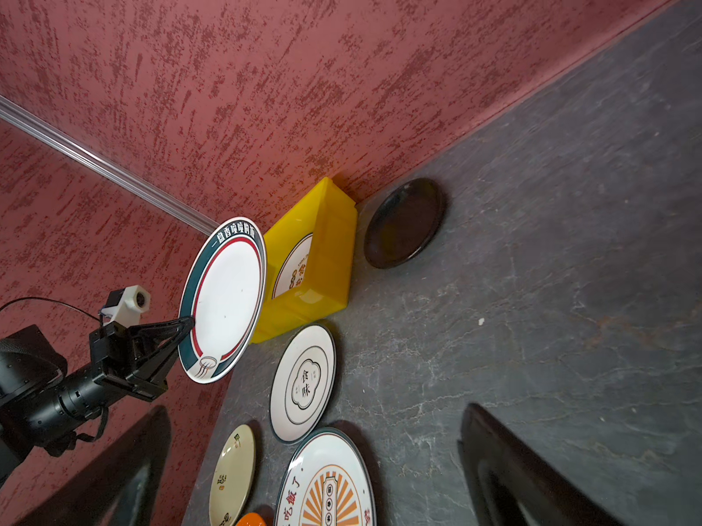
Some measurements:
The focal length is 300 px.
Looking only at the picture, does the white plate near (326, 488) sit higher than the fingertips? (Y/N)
N
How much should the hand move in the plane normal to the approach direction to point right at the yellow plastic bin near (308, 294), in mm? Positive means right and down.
(1, 180)
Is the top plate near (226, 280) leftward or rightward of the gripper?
left
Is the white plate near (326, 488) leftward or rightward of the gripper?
right
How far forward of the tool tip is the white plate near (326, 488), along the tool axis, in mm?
141
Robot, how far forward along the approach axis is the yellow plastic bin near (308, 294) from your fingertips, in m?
0.338
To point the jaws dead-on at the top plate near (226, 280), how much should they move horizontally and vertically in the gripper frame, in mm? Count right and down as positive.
(-101, 103)
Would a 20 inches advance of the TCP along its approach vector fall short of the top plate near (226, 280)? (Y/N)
N
